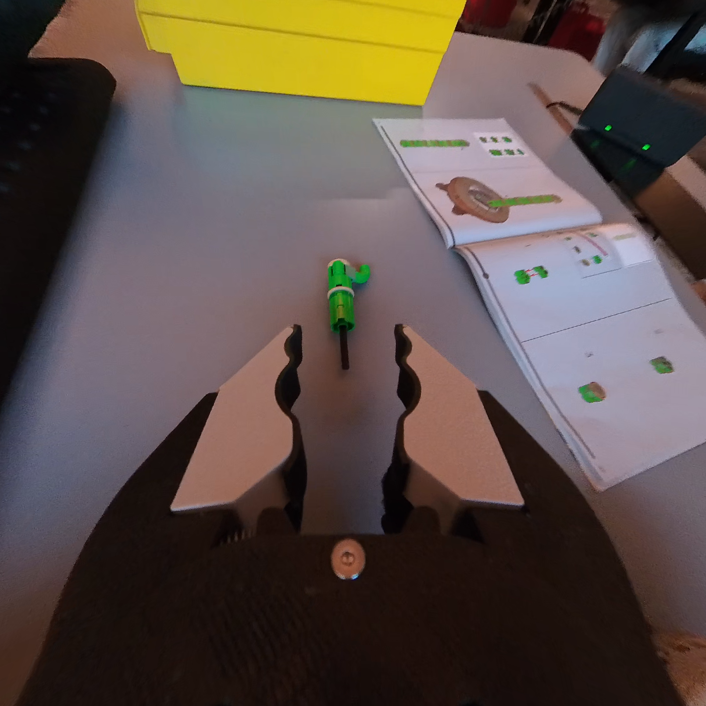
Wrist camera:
From the viewpoint of this photo, the table at (214, 229) is 0.220 metres away.
Depth-wise, of the spot at (595, 21) and the spot at (26, 624), the nearer is the spot at (26, 624).
The distance from the camera to the spot at (38, 432) comes out to 0.144 metres.
Of the spot at (142, 103) and the spot at (56, 357), the one with the larger depth is the spot at (142, 103).
